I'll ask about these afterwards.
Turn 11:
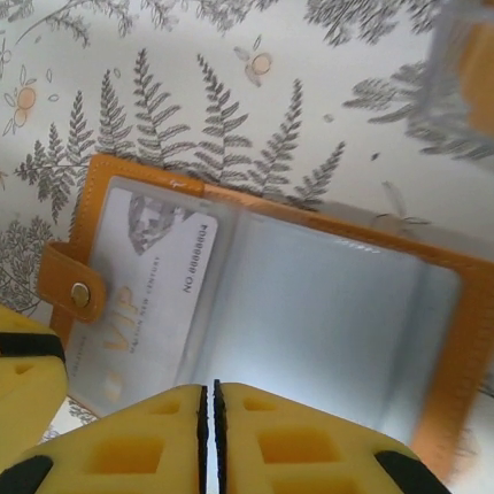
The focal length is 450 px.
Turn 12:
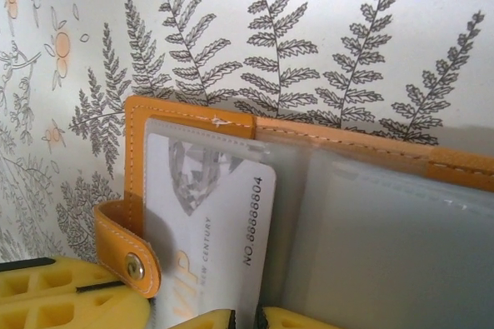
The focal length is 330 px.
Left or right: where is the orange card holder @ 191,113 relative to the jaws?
left
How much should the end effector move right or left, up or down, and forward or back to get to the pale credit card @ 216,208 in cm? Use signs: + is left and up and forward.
(0.9, 3.0, 1.3)
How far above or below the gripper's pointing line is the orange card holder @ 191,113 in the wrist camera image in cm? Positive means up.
5.4
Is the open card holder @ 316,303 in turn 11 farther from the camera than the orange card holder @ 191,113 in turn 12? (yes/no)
Yes
